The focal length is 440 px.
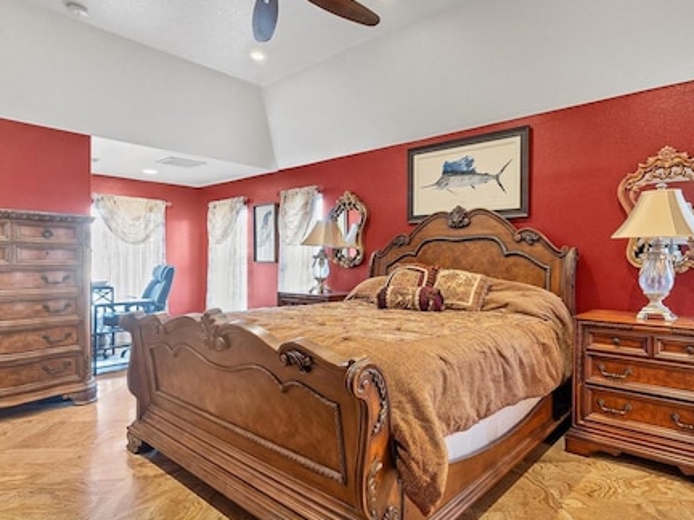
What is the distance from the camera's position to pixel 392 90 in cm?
399

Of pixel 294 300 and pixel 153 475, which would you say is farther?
pixel 294 300

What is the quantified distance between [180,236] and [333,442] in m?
6.20

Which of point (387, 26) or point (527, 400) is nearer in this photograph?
point (527, 400)

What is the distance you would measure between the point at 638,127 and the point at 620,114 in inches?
6.4

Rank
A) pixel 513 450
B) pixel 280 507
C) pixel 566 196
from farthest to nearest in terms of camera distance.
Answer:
pixel 566 196, pixel 513 450, pixel 280 507

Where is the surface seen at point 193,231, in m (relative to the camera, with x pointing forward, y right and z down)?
(7.35, -2.38, -0.44)

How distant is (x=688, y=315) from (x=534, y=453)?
1393 mm

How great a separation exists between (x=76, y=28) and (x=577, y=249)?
436cm

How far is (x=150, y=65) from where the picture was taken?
4309mm

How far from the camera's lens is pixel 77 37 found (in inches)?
153

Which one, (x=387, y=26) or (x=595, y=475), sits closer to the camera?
(x=595, y=475)

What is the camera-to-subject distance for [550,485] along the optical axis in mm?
2263

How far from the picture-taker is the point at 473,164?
383 cm

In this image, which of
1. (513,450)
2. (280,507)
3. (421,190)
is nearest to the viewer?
(280,507)

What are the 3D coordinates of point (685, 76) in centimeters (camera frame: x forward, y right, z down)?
(268, 223, -121)

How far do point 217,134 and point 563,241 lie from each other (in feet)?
12.4

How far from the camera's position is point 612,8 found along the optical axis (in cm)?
260

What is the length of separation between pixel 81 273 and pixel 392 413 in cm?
340

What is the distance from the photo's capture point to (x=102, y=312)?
638 cm

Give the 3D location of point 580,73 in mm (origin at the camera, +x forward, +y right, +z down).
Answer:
(3024, 1694, -1350)

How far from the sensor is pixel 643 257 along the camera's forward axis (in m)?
2.84

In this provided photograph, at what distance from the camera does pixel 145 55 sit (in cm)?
424
